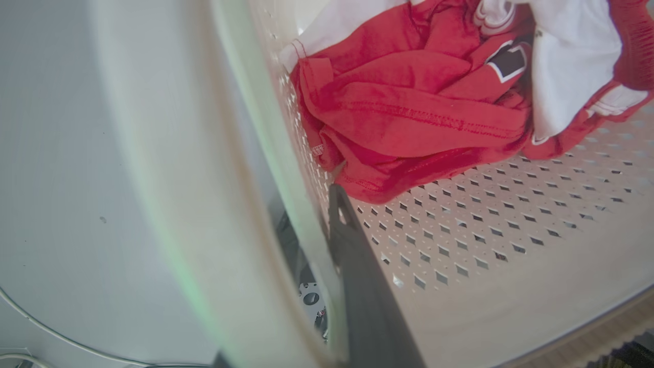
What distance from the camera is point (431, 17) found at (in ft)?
0.593

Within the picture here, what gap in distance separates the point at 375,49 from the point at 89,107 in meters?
0.466

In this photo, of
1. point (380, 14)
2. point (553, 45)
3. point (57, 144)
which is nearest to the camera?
point (553, 45)

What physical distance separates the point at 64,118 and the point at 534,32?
602 mm

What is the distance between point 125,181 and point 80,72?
18.4cm

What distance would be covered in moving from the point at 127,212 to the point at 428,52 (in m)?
0.545

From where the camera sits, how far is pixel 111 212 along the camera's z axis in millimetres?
451

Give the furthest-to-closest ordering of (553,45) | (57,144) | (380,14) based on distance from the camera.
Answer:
(57,144) → (380,14) → (553,45)

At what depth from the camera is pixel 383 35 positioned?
0.182 m

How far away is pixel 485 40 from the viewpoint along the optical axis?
0.537 feet

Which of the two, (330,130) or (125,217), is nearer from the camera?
(330,130)

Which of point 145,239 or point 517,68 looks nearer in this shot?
point 517,68

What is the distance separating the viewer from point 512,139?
0.165 metres

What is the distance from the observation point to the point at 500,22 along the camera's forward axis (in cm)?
15.3

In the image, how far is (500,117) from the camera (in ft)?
0.524

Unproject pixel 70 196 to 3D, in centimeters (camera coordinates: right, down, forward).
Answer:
(-45.6, 3.5, 42.7)

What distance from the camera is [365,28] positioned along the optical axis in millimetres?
184

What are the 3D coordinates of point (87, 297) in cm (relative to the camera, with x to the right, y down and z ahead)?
(-49.3, 24.9, 49.0)

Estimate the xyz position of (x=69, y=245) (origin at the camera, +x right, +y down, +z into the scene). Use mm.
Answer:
(-488, 131, 451)

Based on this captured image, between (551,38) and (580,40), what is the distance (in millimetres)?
17

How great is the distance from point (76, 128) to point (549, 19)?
23.58 inches

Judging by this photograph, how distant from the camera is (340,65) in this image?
7.33 inches

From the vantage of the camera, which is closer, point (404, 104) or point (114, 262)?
point (404, 104)
